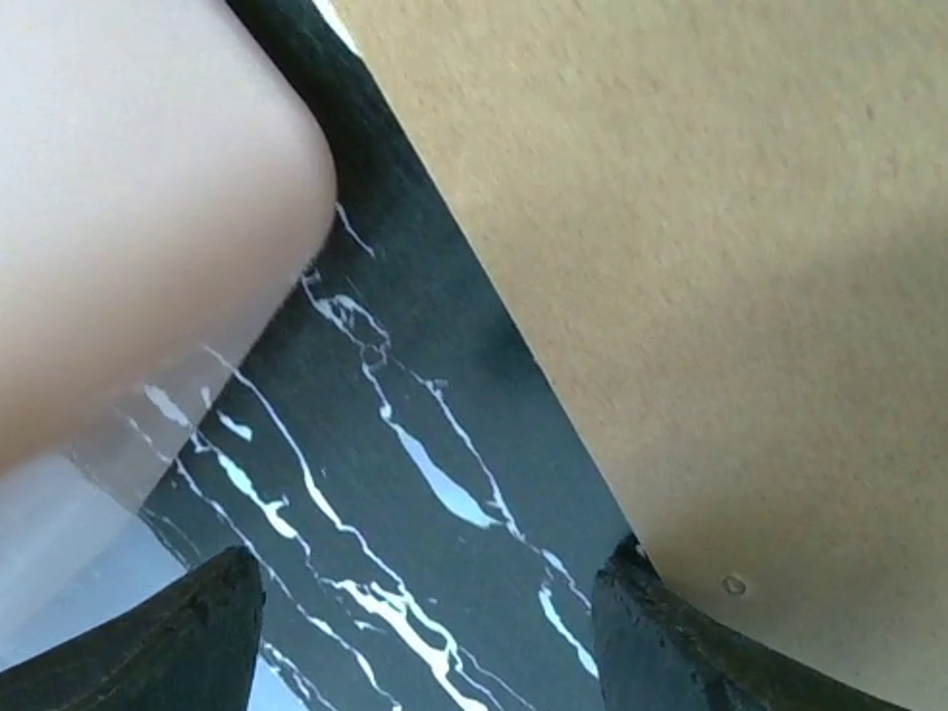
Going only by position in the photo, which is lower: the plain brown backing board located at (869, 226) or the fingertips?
the fingertips

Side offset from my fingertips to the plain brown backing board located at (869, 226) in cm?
4.9 right

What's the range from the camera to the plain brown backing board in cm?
8.9

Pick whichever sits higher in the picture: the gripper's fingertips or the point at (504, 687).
the gripper's fingertips

